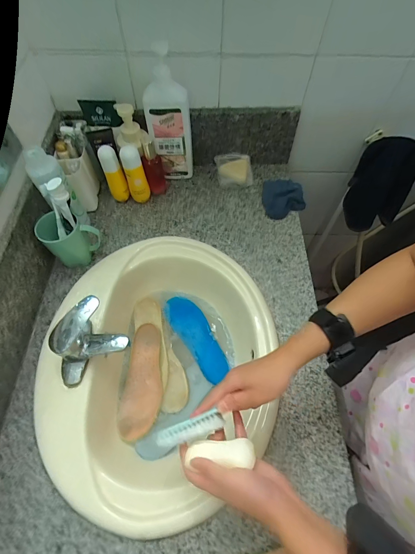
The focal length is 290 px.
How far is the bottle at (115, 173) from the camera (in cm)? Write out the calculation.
Endpoints: (103, 145), (124, 202)
True size ≈ 14.8 cm
Size in pixels = √((124 - 103)² + (202 - 145)²) = 61 px
Depth = focal length × true size / size in pixels = 290 × 14.8 / 61 = 70.4 cm
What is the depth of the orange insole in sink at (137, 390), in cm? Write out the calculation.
Endpoints: (155, 326), (130, 443)
True size ≈ 25.5 cm
Size in pixels = √((155 - 130)² + (443 - 326)²) = 120 px
Depth = focal length × true size / size in pixels = 290 × 25.5 / 120 = 61.6 cm
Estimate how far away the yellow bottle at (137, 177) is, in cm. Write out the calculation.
Endpoints: (126, 145), (144, 203)
True size ≈ 14.9 cm
Size in pixels = √((144 - 126)² + (203 - 145)²) = 61 px
Depth = focal length × true size / size in pixels = 290 × 14.9 / 61 = 70.8 cm
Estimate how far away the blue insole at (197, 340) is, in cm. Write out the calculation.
Endpoints: (171, 297), (225, 376)
True size ≈ 22.3 cm
Size in pixels = √((225 - 171)² + (376 - 297)²) = 96 px
Depth = focal length × true size / size in pixels = 290 × 22.3 / 96 = 67.4 cm
